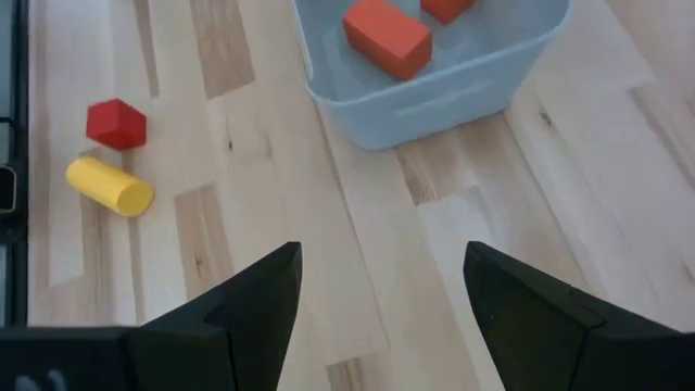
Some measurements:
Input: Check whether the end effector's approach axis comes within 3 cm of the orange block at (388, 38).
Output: no
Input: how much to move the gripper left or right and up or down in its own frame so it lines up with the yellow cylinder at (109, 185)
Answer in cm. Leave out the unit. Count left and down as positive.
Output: (19.0, 2.6)
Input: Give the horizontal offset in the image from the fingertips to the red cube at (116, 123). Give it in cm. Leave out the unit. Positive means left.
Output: 19.4
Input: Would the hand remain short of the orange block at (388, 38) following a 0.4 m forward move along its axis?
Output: no
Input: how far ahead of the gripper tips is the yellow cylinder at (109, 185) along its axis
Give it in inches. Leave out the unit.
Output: 5.8
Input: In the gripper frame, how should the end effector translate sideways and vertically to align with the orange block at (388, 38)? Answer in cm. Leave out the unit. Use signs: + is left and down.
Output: (-1.3, -7.3)
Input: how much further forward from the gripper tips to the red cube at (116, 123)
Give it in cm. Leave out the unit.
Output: 17.8
